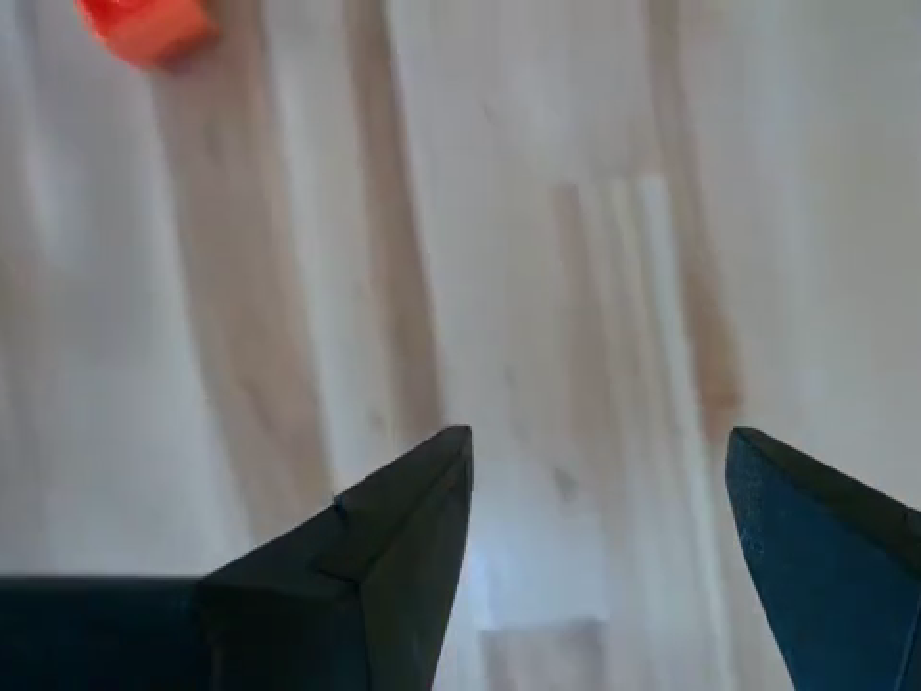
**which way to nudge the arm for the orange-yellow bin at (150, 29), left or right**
Left.

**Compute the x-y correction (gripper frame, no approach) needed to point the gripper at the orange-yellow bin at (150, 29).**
14.4 cm left; 8.6 cm up.

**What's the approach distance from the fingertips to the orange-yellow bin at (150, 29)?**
13.0 cm.

